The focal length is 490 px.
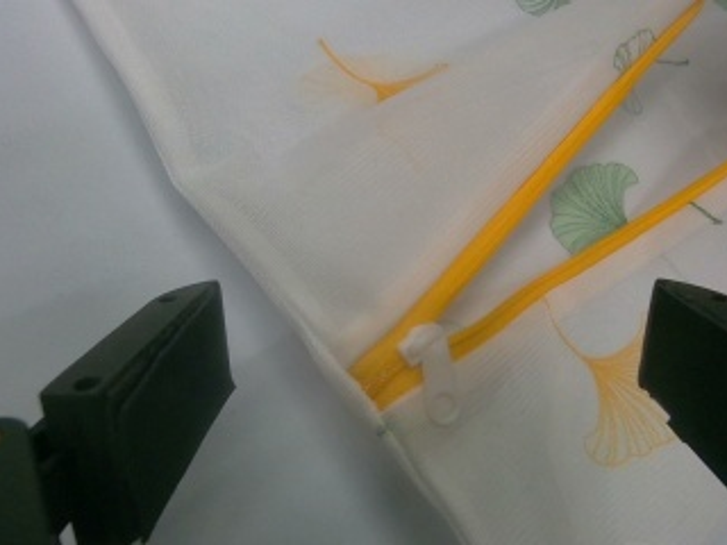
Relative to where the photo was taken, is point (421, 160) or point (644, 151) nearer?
point (421, 160)

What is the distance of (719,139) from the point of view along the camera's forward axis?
0.210 metres

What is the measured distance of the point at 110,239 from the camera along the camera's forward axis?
0.134m

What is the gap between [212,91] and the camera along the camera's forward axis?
0.524 ft

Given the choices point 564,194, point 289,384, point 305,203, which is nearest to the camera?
point 289,384

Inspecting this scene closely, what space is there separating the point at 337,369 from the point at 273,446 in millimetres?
25

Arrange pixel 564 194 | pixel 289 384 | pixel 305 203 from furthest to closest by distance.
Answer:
pixel 564 194, pixel 305 203, pixel 289 384

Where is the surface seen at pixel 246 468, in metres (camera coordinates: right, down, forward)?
(-0.028, 0.047, 0.120)

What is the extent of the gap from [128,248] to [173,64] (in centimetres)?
6.6

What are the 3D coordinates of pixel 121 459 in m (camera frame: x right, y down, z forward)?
(-0.030, 0.023, 0.062)

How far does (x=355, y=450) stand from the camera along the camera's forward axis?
0.127 meters

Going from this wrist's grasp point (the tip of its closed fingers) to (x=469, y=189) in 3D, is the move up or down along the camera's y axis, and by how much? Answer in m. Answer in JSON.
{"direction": "up", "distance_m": 0.036}

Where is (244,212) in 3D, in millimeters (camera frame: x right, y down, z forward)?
(-35, -18, 145)

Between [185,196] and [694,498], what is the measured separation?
17.7 centimetres

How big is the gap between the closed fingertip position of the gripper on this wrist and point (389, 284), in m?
0.034

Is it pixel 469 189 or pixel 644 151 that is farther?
pixel 644 151

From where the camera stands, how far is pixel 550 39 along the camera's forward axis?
0.209m

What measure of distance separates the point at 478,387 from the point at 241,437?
0.066 m

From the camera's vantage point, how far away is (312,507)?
0.120 metres

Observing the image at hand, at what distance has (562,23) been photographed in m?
0.216

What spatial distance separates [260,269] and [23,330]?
57 mm

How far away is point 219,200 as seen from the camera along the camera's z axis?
14.5 cm

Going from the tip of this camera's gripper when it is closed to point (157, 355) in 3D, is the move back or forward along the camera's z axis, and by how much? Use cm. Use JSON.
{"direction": "back", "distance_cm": 4.2}

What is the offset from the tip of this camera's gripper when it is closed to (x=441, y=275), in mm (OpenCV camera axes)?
(9, -7, 38)

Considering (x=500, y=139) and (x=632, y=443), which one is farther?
(x=500, y=139)

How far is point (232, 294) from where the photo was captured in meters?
0.136
